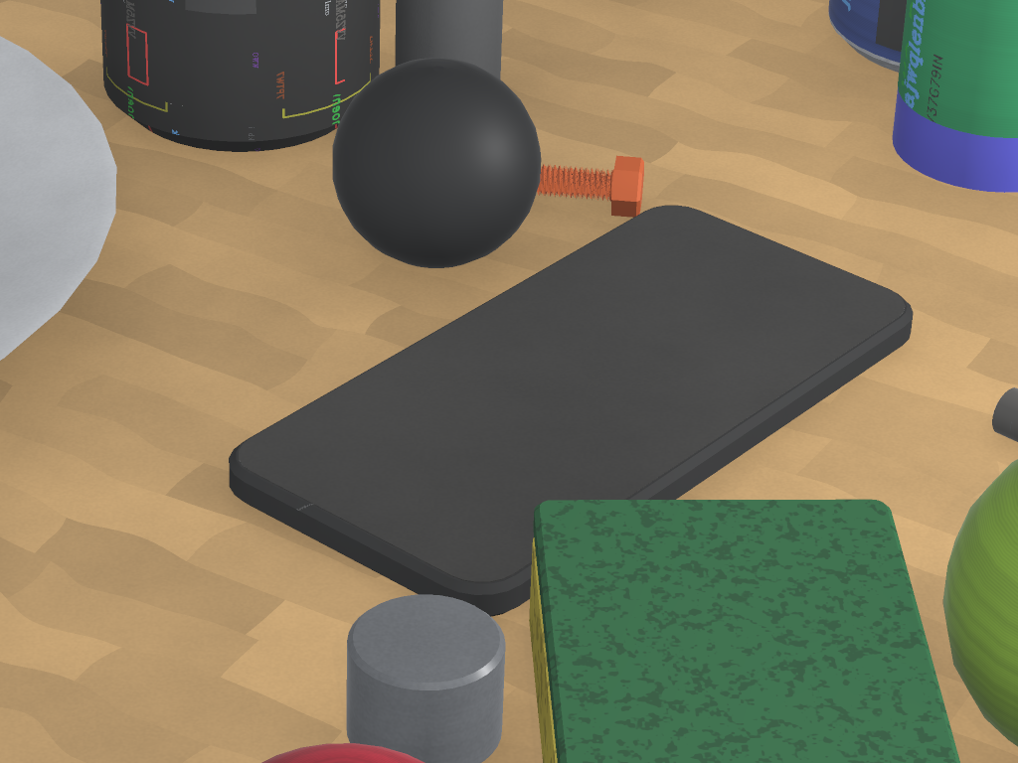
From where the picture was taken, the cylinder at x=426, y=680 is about fifty-six centimetres away.
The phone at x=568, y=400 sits sixty-seven centimetres from the camera.
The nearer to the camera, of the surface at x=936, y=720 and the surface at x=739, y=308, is the surface at x=936, y=720.
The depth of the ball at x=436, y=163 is seventy centimetres.
